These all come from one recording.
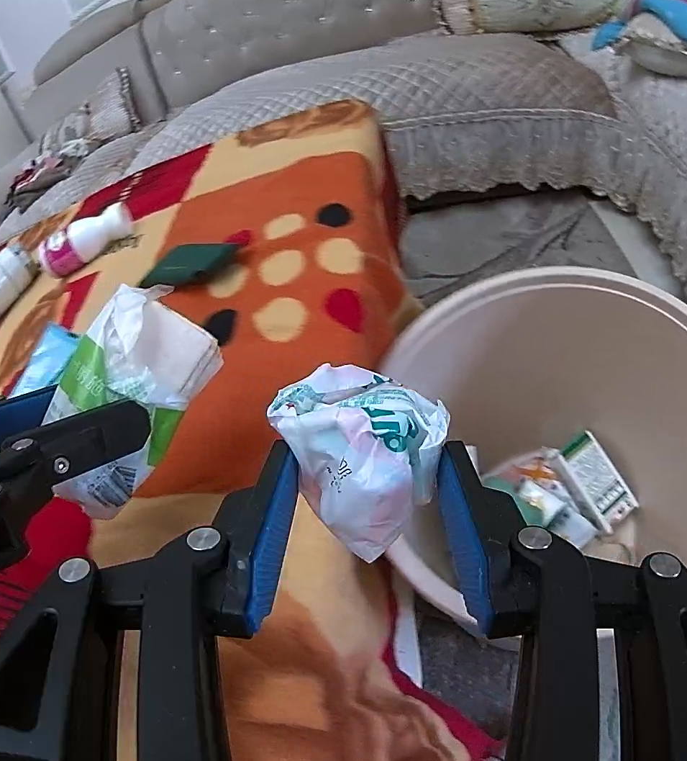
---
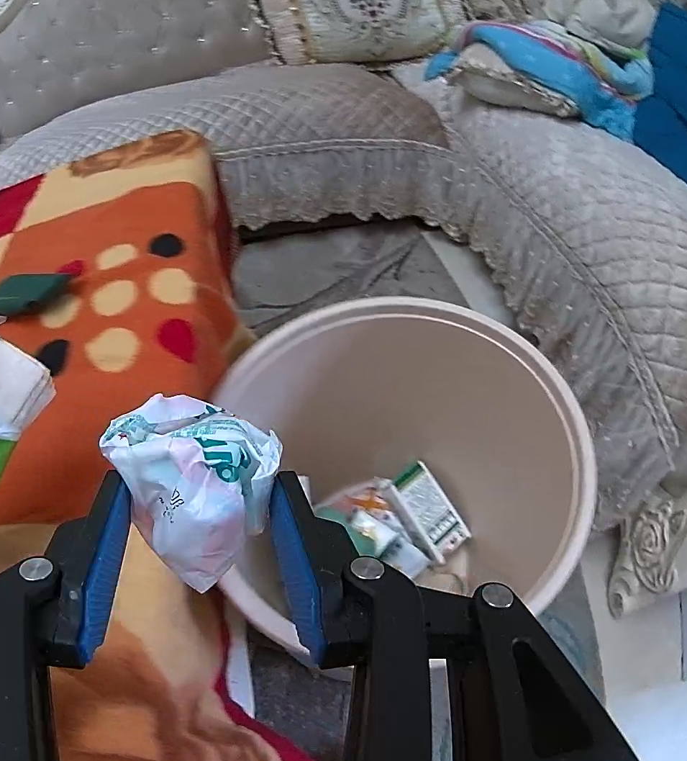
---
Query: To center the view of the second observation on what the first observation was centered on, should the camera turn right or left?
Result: left
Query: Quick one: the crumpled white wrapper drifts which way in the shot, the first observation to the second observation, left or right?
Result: left
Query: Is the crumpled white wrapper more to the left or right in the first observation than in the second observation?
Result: right
